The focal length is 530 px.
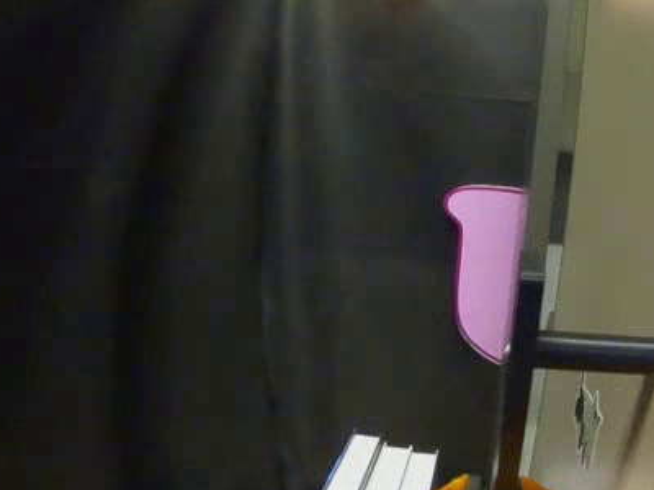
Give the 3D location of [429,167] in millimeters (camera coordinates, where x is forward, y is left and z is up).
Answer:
(616, -121, 107)

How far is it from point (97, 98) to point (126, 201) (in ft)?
0.51

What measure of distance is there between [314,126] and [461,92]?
0.637 feet

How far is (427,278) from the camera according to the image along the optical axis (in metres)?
0.62

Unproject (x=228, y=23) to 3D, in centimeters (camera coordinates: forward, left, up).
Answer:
(67.6, 16.1, 34.6)

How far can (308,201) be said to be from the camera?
0.68 m

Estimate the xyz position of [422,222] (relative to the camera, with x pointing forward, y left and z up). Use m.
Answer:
(0.621, -0.114, 0.030)

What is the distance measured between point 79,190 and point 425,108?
1.482 ft

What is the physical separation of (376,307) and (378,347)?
0.190 feet

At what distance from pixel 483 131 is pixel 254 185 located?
320 mm

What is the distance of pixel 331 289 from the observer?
0.67m

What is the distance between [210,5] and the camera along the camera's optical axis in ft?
2.19

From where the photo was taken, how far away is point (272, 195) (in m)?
0.69

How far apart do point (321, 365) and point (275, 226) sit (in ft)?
0.71

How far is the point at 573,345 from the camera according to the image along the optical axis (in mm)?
98

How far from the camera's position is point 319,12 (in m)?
0.66

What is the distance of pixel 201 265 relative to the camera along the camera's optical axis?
697 mm

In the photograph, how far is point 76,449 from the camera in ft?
1.99
